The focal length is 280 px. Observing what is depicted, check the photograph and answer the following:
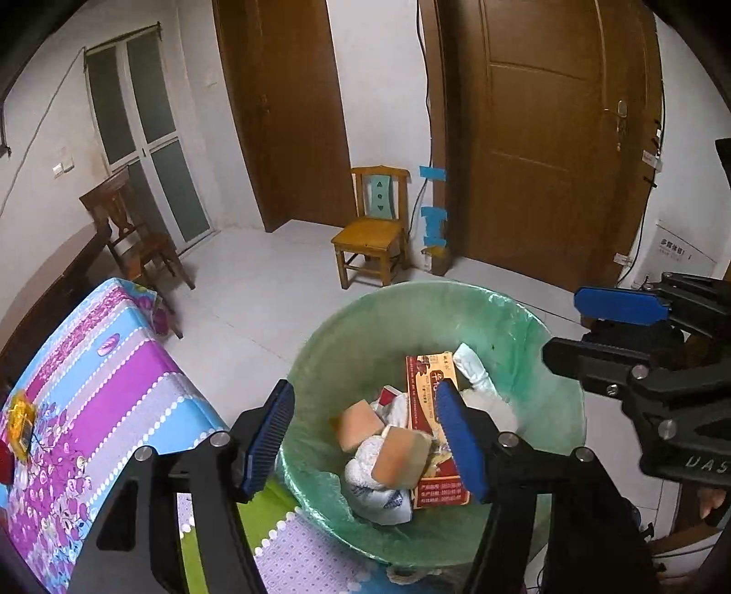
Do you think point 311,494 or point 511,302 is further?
point 511,302

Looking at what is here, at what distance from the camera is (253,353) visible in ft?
3.808

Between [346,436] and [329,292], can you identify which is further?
[329,292]

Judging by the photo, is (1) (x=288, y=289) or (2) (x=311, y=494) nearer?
(2) (x=311, y=494)

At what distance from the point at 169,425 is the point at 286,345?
3.341 ft

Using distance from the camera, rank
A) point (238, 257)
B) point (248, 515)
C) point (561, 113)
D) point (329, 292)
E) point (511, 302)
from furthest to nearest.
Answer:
point (238, 257) > point (329, 292) > point (561, 113) > point (511, 302) > point (248, 515)

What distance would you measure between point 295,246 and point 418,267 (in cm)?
83.6

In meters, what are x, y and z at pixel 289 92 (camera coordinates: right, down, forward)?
(-0.458, -1.334, 1.278)

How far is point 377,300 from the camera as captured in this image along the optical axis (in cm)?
26.1

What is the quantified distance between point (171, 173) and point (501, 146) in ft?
7.593

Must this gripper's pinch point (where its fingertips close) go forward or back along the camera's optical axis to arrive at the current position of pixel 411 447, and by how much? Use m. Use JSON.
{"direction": "forward", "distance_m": 0.074}

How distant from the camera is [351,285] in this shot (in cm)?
140.8

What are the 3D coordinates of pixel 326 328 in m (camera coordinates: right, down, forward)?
(-0.033, 0.016, 0.244)

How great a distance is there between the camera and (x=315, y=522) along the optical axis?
0.416 ft

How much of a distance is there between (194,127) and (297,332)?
6.462ft

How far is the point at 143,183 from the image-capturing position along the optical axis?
1.510 meters

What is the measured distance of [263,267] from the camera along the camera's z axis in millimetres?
1653

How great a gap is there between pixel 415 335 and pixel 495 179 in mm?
1179

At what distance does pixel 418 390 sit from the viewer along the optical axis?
26.2cm

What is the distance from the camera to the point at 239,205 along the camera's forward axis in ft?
6.638

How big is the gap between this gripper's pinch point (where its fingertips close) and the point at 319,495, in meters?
0.086

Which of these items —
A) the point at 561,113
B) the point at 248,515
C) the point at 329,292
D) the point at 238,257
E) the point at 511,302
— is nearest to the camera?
the point at 248,515

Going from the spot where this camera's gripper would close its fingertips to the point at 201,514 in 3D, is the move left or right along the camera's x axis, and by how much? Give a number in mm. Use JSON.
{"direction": "left", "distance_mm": 36}

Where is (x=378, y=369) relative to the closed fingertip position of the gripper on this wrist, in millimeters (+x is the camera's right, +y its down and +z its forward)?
(15, 29, 169)

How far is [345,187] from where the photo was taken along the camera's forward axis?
62.93 inches

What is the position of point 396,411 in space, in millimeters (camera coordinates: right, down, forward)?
(31, 98, 260)

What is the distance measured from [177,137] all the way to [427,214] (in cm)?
205.6
